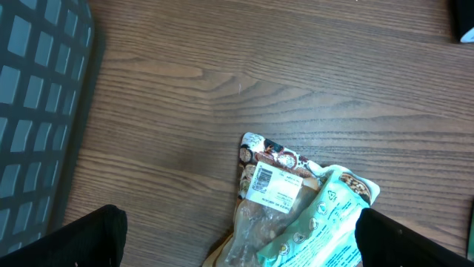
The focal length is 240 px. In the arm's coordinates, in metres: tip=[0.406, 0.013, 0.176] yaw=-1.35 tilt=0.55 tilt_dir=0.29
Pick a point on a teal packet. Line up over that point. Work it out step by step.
Teal packet: at (316, 243)
Where the gripper would land: (243, 181)
Error right in the image ≈ 0.069 m
Error up in the image ≈ -0.054 m
Image right, in the arm's axes = (cos(yaw), sin(yaw)) = (cos(-1.35), sin(-1.35)) = (0.219, -0.976)
Image up, in the arm's axes = (-sin(yaw), cos(yaw)) = (0.976, 0.219)
Move = error right * image right + error up * image up = 0.069 * (0.219, -0.976) + (-0.054) * (0.976, 0.219) = (-0.038, -0.079) m
Target = tip + move = (0.406, 0.013) + (-0.038, -0.079) = (0.368, -0.066) m
Distance to move = sqrt((-0.038)^2 + (-0.079)^2) = 0.088 m
Lined up before the move (within 0.02 m)? 0.088 >= 0.02, so no
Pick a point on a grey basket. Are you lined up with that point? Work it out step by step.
Grey basket: at (47, 26)
Where the gripper would land: (243, 181)
Error right in the image ≈ -0.156 m
Error up in the image ≈ 0.125 m
Image right, in the arm's axes = (cos(yaw), sin(yaw)) = (cos(-1.35), sin(-1.35)) = (0.219, -0.976)
Image up, in the arm's axes = (-sin(yaw), cos(yaw)) = (0.976, 0.219)
Move = error right * image right + error up * image up = -0.156 * (0.219, -0.976) + 0.125 * (0.976, 0.219) = (0.088, 0.180) m
Target = tip + move = (0.406, 0.013) + (0.088, 0.180) = (0.494, 0.193) m
Distance to move = sqrt(0.088^2 + 0.180^2) = 0.200 m
Lined up (within 0.02 m)? 0.200 >= 0.02, so no
